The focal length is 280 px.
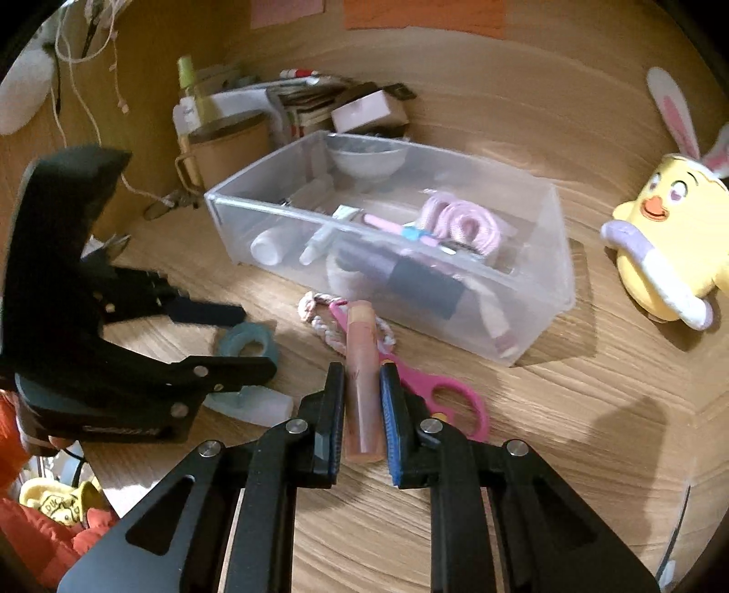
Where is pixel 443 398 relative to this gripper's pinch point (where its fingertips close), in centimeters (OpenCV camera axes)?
(5.1, 2.2, 3.1)

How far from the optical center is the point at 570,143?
223mm

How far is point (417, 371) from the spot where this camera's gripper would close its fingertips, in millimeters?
58

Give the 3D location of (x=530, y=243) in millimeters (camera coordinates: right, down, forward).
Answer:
(172, -60, 239)

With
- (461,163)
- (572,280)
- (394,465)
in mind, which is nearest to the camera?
(394,465)

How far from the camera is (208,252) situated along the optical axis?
266mm

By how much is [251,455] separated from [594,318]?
273 mm

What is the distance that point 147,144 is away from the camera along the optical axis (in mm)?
305

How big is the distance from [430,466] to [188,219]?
390 millimetres

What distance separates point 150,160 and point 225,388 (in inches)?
17.36

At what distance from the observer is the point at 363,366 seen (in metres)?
0.12

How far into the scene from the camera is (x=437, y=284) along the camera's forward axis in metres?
0.15

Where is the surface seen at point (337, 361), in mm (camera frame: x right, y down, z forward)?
(-14, 38, 181)

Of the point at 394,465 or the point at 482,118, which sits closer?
the point at 394,465

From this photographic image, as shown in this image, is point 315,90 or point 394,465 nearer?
point 394,465

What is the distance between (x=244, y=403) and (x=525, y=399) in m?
0.18

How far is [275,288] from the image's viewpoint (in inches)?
8.92

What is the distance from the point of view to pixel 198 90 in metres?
0.23

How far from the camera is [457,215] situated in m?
0.23

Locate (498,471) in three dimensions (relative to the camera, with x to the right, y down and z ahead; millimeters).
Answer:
(38, 46, 60)

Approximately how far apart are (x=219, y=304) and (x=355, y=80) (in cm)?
34.9

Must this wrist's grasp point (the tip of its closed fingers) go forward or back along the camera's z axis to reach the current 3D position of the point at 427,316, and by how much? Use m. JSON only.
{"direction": "forward", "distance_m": 0.046}

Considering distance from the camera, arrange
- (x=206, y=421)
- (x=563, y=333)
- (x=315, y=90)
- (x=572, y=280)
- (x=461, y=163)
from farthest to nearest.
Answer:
(x=315, y=90) > (x=461, y=163) > (x=563, y=333) > (x=206, y=421) > (x=572, y=280)

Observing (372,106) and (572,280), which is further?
(372,106)

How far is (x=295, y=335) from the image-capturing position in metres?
0.20

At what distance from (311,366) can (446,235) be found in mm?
143

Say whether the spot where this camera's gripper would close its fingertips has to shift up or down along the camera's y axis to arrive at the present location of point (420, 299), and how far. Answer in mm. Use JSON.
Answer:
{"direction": "up", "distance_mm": 39}
